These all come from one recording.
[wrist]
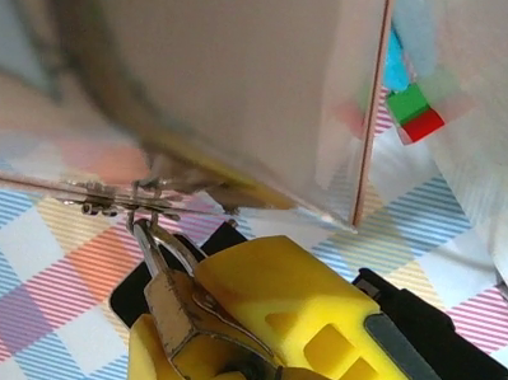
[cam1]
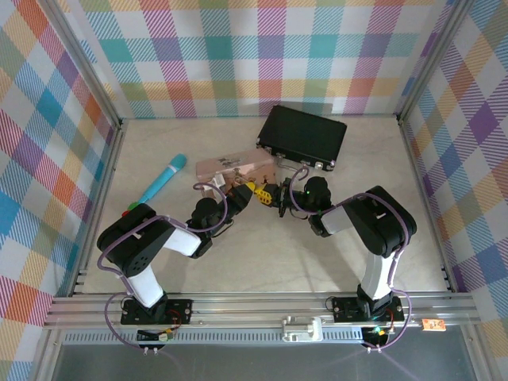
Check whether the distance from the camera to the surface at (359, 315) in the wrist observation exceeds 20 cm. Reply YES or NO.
NO.
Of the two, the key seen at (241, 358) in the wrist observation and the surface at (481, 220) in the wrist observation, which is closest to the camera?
The key seen at (241, 358) in the wrist observation.
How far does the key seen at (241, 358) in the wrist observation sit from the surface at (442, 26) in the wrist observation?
Approx. 29.4 cm.
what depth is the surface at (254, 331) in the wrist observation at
Approx. 9.7 cm.
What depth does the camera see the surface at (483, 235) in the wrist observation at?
Approx. 56.8 cm.
